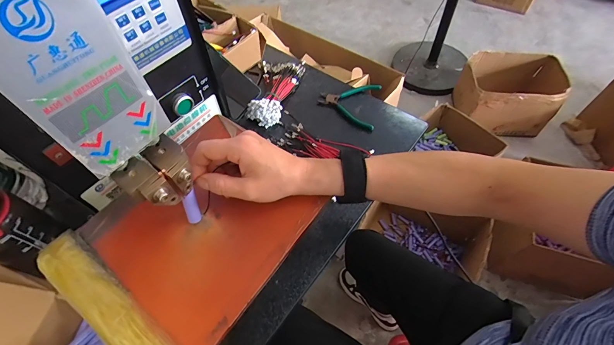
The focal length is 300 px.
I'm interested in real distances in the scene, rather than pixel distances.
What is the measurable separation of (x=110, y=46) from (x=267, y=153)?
0.502ft

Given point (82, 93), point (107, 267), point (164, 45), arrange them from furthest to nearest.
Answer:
point (164, 45) > point (107, 267) > point (82, 93)

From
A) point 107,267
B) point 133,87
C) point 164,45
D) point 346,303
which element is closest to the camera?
point 133,87

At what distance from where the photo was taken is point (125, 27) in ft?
1.004

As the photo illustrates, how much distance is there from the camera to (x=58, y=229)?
408 mm

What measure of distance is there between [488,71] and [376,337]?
1342mm

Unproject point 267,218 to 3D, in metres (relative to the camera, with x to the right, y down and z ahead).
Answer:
(-0.043, 0.050, 0.334)

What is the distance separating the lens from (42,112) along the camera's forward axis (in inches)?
6.93

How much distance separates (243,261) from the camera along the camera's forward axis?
0.312m

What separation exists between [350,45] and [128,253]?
199.7 centimetres

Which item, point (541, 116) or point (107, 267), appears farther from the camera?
point (541, 116)

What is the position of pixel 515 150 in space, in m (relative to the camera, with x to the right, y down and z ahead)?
(1.038, -0.111, 1.513)

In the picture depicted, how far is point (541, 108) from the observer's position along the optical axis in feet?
4.302

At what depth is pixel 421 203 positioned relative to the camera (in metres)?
0.332

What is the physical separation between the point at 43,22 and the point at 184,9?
0.715 ft

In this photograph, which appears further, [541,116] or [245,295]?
[541,116]

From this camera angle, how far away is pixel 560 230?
28.7 cm

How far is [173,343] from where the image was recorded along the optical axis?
26.9 centimetres

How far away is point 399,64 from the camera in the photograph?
197.8cm

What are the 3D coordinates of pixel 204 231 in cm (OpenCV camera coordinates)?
(-11.1, 6.4, 32.9)

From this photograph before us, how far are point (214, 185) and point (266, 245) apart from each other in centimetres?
8.2

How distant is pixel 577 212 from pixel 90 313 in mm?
455

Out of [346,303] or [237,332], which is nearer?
[237,332]
